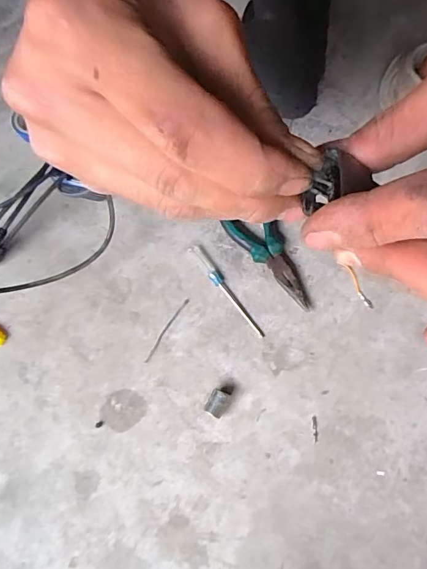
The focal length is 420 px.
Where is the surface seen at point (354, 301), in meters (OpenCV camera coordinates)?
(0.151, 0.017, 0.434)

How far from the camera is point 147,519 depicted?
402 millimetres

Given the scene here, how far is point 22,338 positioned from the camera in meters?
0.467

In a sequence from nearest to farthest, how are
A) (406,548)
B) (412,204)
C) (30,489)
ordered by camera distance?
(412,204)
(406,548)
(30,489)

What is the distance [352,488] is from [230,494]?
0.115 meters

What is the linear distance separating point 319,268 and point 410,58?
0.263m

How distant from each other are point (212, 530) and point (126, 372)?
17.0 cm

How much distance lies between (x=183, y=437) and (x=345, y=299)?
0.709 feet

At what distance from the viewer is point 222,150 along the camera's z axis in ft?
0.398

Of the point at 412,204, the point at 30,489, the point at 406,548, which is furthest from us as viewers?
the point at 30,489

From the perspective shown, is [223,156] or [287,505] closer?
[223,156]

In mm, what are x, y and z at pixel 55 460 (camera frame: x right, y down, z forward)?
(-147, 168, 426)

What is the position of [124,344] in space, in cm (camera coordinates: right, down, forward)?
(-8.9, 6.2, 45.3)

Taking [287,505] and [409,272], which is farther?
[287,505]

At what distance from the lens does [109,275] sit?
0.475 m

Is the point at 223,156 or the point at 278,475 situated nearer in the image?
the point at 223,156

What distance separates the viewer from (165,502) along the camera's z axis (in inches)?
15.92

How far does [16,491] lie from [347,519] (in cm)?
30.9

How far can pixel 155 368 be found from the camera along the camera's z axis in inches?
17.34

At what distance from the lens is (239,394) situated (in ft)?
1.392

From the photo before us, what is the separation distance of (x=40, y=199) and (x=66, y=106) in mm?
362

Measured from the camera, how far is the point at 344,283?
0.447m

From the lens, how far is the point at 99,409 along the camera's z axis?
1.436 feet
